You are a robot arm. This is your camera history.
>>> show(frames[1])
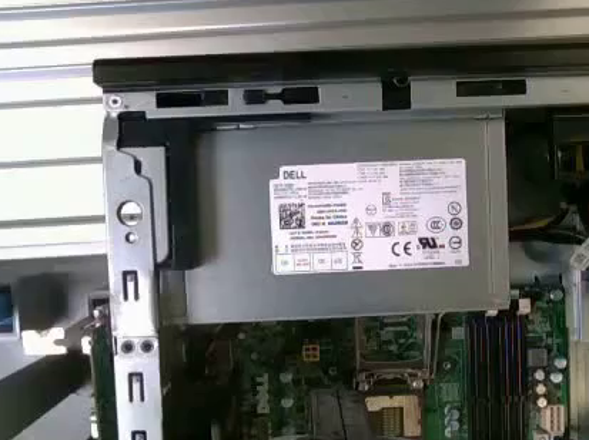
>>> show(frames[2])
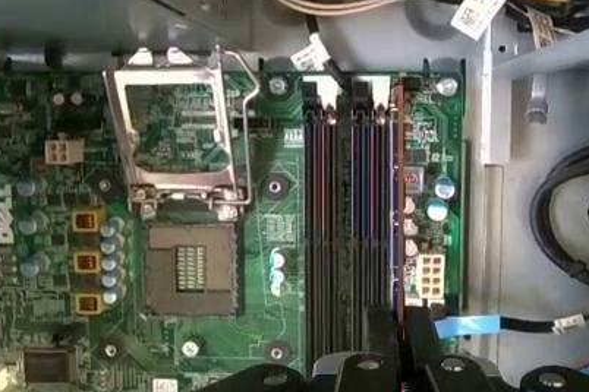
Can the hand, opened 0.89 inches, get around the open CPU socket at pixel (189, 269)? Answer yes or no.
no

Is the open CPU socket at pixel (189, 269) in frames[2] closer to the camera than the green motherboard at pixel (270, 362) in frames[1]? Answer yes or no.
yes

